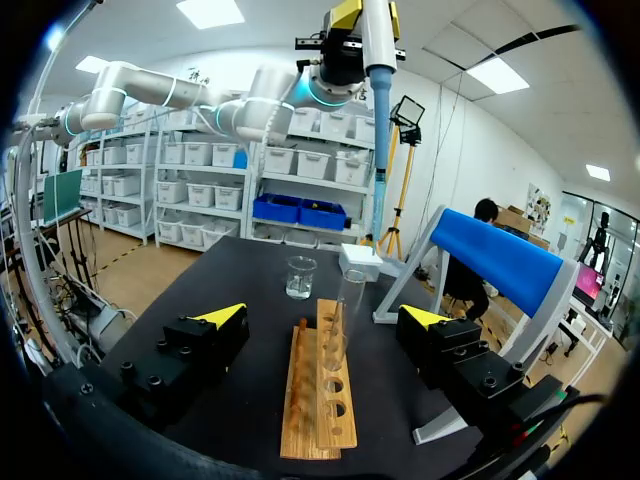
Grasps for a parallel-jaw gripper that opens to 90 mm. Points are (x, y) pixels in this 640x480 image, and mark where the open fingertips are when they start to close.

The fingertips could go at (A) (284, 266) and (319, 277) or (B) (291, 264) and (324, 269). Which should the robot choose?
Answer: A

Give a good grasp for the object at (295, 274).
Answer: [[281, 270], [318, 276]]

